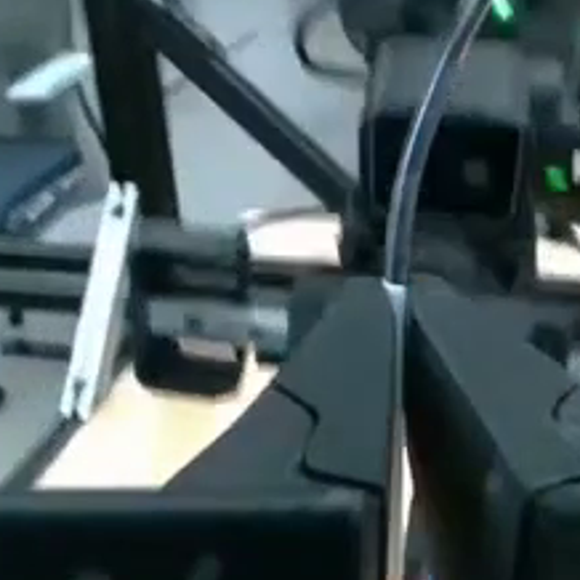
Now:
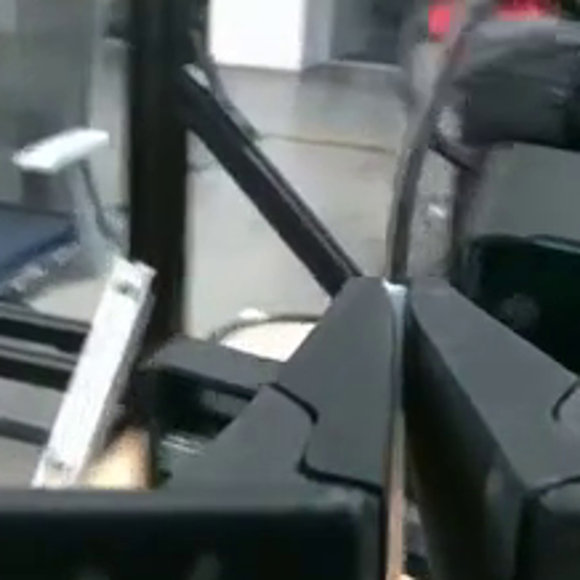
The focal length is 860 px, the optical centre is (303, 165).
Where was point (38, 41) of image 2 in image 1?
out of view
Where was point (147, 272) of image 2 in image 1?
[133, 195]
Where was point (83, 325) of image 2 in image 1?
[86, 252]
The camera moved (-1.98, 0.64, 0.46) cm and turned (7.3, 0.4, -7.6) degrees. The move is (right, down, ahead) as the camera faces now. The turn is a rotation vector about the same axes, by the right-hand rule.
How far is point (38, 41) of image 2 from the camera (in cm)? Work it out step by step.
Same point in image 1: out of view, so can't triangulate
Depth ≈ 225.7 cm
